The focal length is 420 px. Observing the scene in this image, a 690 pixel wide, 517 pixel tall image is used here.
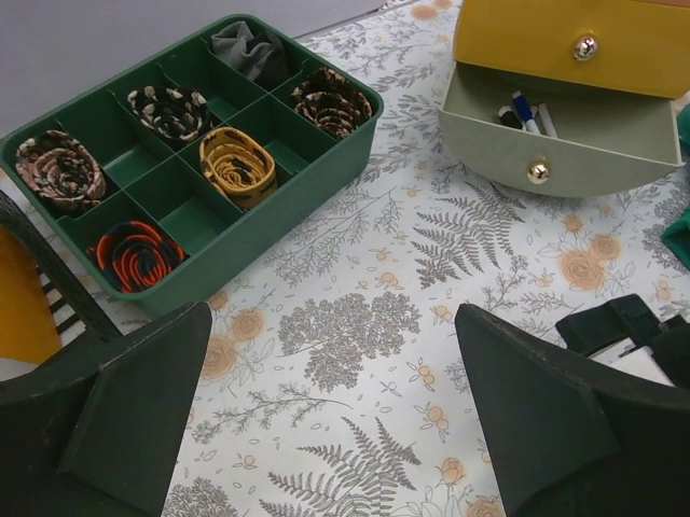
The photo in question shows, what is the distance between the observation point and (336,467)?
33.3cm

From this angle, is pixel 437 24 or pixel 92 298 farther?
pixel 437 24

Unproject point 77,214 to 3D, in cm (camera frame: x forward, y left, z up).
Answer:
(37.1, 23.0, 4.2)

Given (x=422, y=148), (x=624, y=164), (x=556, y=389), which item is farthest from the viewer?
(x=422, y=148)

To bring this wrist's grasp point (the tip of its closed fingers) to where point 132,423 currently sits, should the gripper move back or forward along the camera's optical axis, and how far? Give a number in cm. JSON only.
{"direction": "back", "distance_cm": 5.4}

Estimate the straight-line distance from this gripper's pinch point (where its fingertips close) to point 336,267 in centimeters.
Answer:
27.0

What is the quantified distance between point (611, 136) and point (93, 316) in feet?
1.760

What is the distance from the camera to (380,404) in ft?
1.169

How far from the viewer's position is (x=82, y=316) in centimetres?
31.0

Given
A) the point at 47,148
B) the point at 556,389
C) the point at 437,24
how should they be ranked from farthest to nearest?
the point at 437,24
the point at 47,148
the point at 556,389

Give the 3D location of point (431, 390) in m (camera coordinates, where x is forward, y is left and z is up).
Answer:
(0.362, -0.082, -0.110)

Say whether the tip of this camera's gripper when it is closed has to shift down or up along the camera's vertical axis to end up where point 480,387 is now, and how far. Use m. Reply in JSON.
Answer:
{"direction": "down", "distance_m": 0.020}

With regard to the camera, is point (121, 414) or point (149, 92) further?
point (149, 92)

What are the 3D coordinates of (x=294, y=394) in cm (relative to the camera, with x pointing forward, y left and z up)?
(36.0, 3.5, -11.3)

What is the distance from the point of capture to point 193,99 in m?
0.427

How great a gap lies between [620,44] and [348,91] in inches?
9.79

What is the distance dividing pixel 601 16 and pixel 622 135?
13.5 centimetres

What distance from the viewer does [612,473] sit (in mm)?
67

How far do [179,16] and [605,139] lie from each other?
0.524m

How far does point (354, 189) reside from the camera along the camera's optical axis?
0.467 meters

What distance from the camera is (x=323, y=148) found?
17.09 inches

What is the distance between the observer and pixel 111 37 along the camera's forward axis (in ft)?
1.645

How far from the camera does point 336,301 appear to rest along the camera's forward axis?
1.319 feet

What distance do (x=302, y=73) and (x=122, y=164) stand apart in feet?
0.740

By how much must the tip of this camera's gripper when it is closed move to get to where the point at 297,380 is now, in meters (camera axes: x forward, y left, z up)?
(0.217, 0.033, -0.084)

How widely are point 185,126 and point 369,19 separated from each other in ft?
1.133
